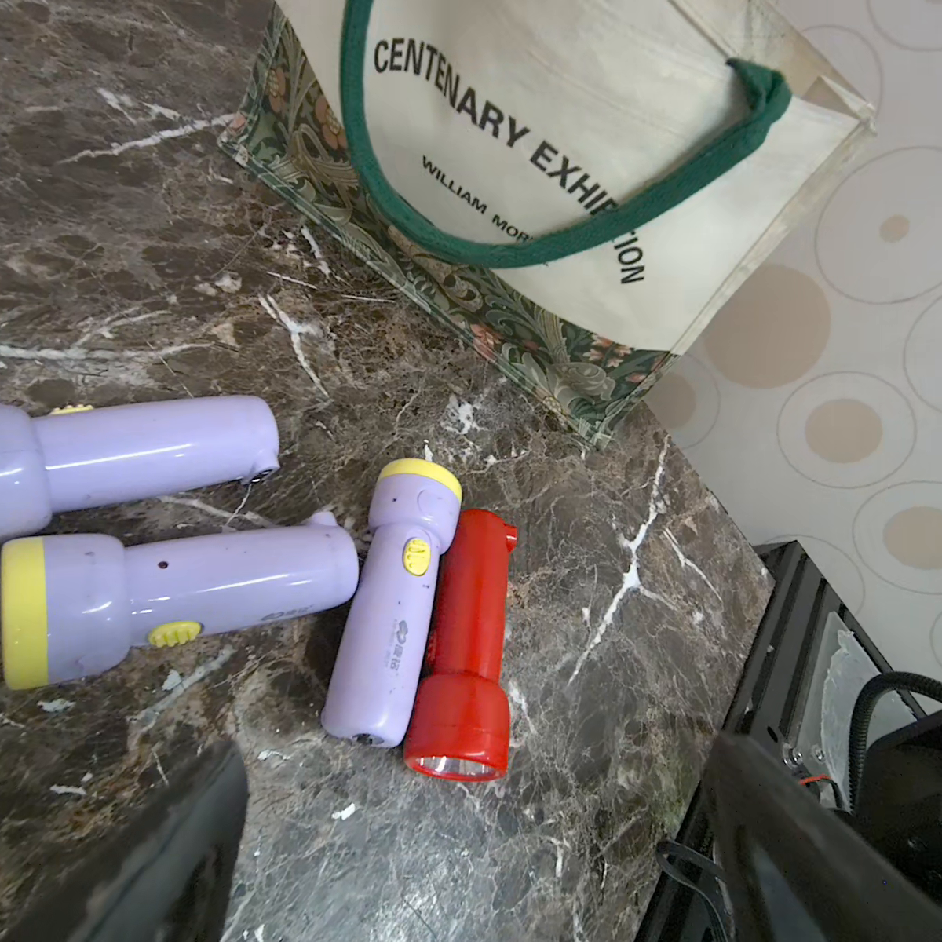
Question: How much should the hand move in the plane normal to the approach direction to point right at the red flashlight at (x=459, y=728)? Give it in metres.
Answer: 0.007 metres left / 0.099 metres down

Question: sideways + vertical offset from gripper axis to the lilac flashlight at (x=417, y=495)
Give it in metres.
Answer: 0.028 metres left / 0.038 metres down

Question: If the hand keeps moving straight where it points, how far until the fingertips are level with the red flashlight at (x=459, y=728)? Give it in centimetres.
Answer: 8.7 centimetres

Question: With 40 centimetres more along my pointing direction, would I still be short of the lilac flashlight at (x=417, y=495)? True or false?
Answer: false

